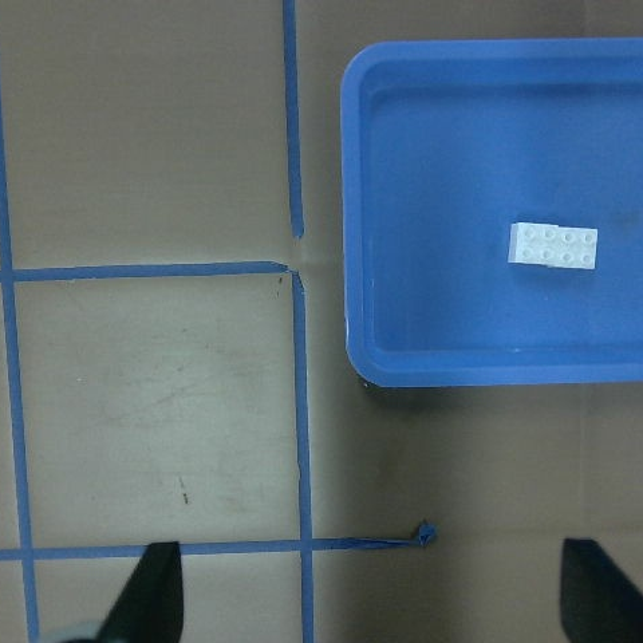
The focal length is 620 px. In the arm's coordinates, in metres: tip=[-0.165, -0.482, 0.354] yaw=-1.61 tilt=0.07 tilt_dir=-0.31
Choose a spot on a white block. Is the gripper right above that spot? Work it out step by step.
White block: at (541, 244)
Going straight down, the gripper lands at: (337, 373)
Gap right in the image: about 0.164 m
Gap up in the image: about 0.102 m
Image right, in the arm's axes = (cos(yaw), sin(yaw)) = (cos(-1.61), sin(-1.61)) = (-0.039, -0.999)
Image up, in the arm's axes = (-sin(yaw), cos(yaw)) = (0.999, -0.039)
Move = gap right * image right + gap up * image up = 0.164 * (-0.039, -0.999) + 0.102 * (0.999, -0.039) = (0.096, -0.168) m
Goal = tip + move = (-0.165, -0.482) + (0.096, -0.168) = (-0.069, -0.650) m
Distance to move = sqrt(0.096^2 + (-0.168)^2) = 0.193 m
Lined up (within 0.02 m)? 0.193 >= 0.02, so no
